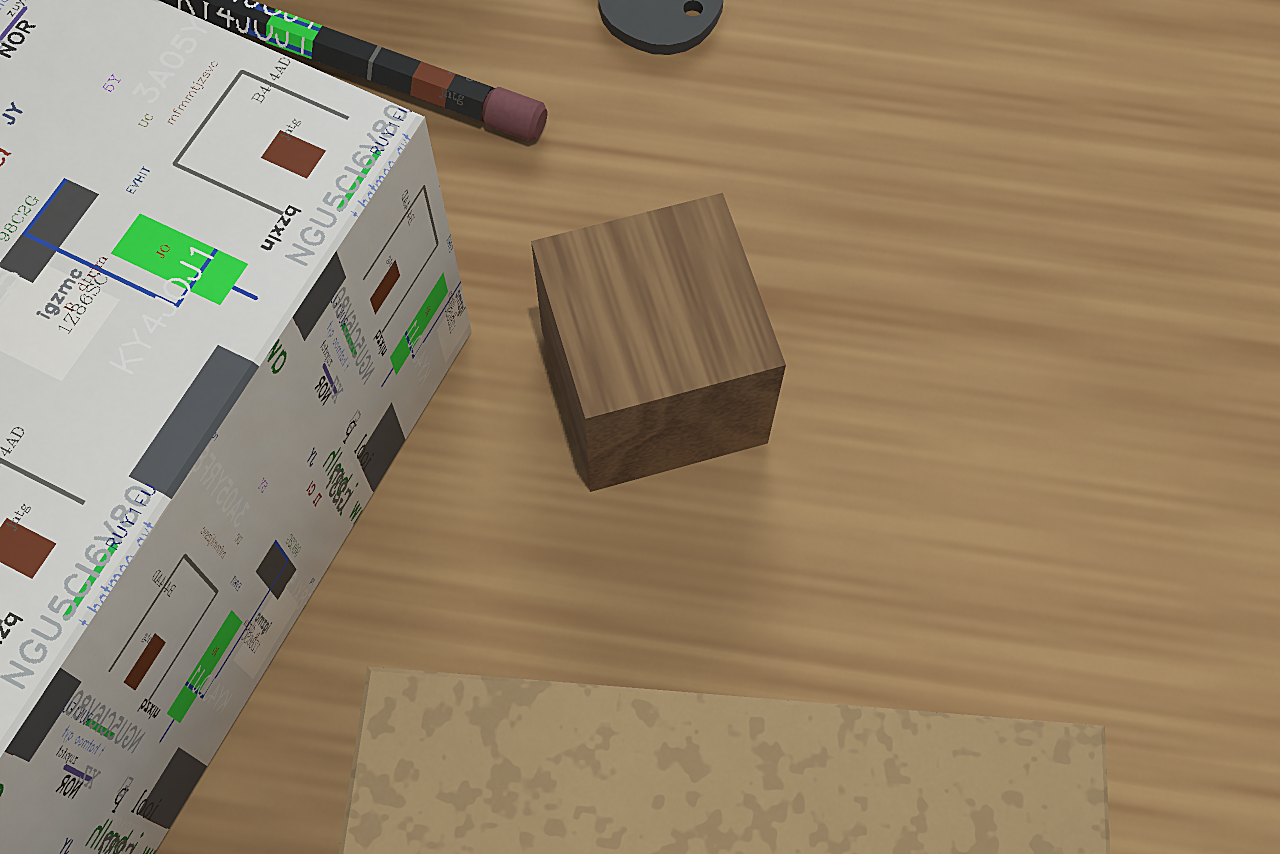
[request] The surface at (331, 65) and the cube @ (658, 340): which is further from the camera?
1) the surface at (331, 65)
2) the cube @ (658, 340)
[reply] 1
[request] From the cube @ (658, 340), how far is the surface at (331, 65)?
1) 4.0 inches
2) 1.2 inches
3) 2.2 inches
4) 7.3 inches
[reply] 1
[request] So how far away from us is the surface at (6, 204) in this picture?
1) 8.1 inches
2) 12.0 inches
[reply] 1
